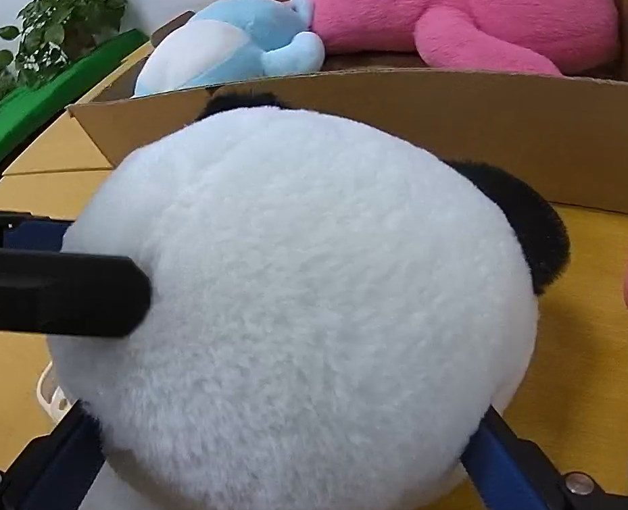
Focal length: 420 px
Q1. Give a pixel on the green board, and its distance along the optical axis in inches.
A1. x=22, y=123, 36.5 inches

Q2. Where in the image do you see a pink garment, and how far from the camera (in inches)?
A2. I don't see the pink garment anywhere in the frame.

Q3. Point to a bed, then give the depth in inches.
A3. This photo doesn't show any bed.

Q4. Are the camera and the point at x=211, y=401 separated by more than 7 inches? Write 1 for yes and 0 for no.
A4. 0

